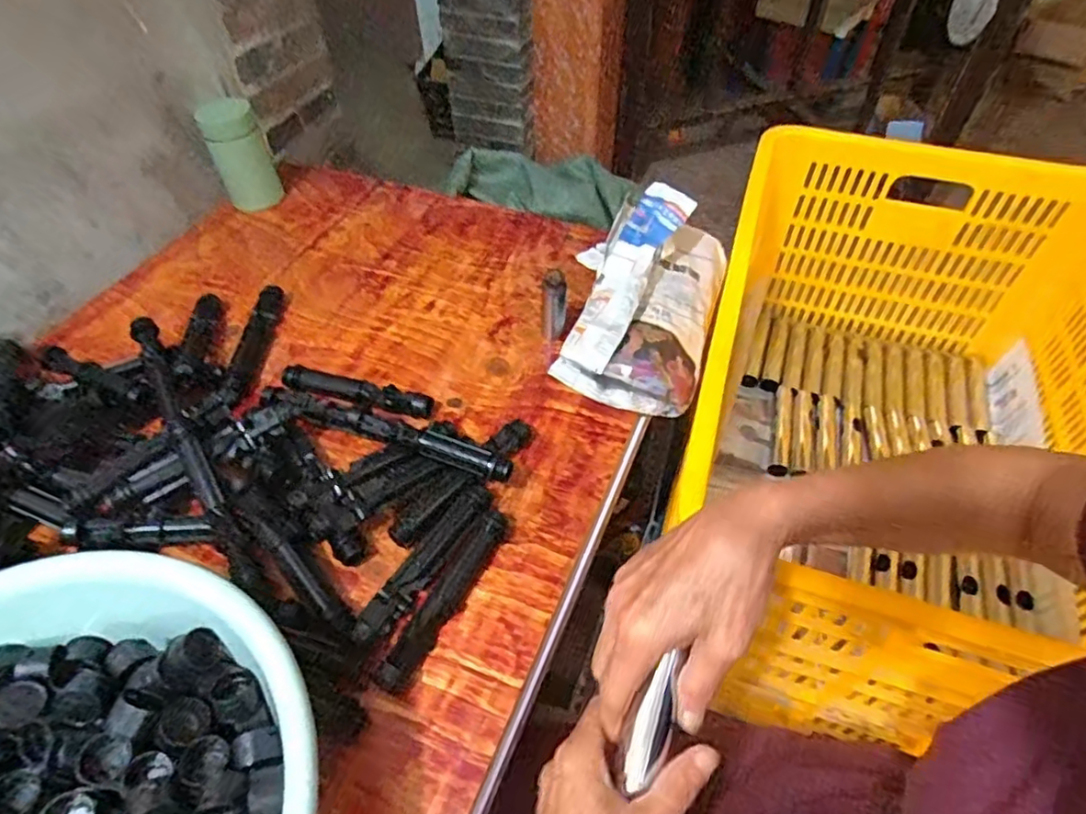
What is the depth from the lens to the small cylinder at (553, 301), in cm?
61.3
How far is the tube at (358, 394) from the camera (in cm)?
57.6
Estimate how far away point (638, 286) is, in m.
0.578
